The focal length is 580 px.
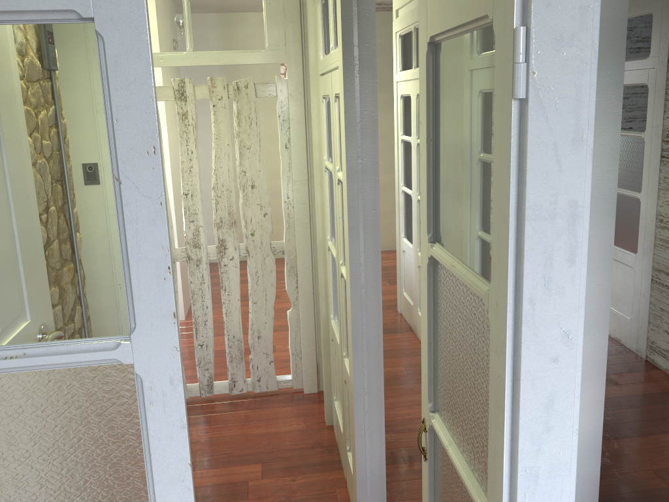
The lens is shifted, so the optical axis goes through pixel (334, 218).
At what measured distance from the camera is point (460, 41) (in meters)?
1.10

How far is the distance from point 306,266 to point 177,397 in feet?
9.53

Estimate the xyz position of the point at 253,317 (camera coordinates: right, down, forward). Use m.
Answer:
(-0.54, 0.66, 3.84)

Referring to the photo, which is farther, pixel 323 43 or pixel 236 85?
pixel 236 85

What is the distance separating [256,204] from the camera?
3.70 m

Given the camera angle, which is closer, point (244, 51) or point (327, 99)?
point (327, 99)

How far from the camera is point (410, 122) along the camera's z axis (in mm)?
5036

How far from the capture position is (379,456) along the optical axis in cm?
227

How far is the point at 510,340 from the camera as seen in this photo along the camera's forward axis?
934 millimetres

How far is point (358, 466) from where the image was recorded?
2.27m

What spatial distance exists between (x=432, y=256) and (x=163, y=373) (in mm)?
695

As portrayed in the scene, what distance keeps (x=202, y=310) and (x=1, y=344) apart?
9.88 feet

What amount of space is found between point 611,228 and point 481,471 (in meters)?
1.40

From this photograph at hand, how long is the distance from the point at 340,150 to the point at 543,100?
1.76m

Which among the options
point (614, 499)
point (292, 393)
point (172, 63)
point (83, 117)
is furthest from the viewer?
point (292, 393)

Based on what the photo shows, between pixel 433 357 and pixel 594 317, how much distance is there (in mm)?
1164

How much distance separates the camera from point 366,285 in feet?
6.98

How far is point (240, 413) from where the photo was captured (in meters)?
3.72

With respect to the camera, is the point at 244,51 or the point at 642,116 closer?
the point at 244,51

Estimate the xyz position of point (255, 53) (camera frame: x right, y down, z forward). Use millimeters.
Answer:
(-473, -989, 3476)

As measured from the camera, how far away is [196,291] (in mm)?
3759

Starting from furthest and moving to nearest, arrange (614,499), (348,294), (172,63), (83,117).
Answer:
(172,63), (614,499), (348,294), (83,117)

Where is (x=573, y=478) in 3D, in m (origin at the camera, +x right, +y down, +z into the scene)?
(0.41, 0.44, 0.99)
